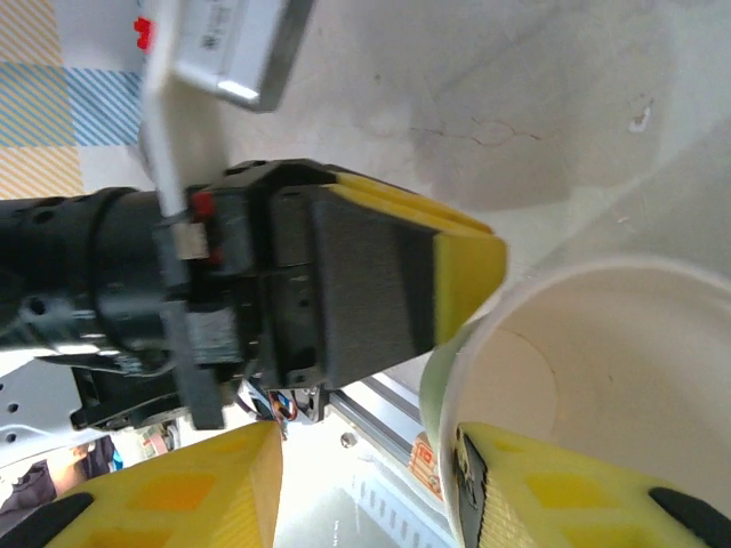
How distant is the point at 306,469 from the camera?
0.41 m

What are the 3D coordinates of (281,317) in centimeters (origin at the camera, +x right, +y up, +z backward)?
(-2.3, -1.3, -13.3)

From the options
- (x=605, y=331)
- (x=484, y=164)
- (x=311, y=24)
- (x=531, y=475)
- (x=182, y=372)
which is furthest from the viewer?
(x=311, y=24)

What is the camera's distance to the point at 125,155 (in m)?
0.58

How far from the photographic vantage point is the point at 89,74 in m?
0.52

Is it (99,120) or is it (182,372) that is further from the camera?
(99,120)

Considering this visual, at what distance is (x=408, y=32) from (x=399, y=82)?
0.078 ft

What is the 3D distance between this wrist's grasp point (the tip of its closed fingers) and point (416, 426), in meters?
0.20

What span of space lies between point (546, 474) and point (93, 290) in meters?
0.13

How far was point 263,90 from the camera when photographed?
4.65 inches

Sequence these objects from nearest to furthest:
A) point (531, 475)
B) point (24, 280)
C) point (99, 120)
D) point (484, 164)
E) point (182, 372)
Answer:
1. point (531, 475)
2. point (182, 372)
3. point (24, 280)
4. point (484, 164)
5. point (99, 120)

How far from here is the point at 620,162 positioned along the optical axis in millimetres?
163

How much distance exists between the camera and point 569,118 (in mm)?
173

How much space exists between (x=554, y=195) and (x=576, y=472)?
0.14 m

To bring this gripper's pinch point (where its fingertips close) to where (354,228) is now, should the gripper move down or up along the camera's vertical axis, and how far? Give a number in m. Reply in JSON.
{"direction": "up", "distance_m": 0.048}

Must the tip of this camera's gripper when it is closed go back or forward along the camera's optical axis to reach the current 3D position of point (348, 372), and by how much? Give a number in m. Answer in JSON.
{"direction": "forward", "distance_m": 0.042}

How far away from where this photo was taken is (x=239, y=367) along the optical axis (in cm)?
12.9

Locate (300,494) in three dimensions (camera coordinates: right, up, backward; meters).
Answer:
(-0.057, -0.210, -0.428)

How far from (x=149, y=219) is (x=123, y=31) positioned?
52.7cm

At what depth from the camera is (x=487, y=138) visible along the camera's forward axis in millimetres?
202

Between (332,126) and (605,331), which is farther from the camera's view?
(332,126)

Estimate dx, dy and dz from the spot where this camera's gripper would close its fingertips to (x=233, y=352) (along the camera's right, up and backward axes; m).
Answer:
(-0.034, 0.015, -0.023)

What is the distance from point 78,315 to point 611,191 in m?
0.19

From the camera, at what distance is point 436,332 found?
13.2 cm

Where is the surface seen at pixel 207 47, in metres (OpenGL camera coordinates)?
(-0.039, 0.059, -0.114)

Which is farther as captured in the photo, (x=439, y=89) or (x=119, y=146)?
(x=119, y=146)
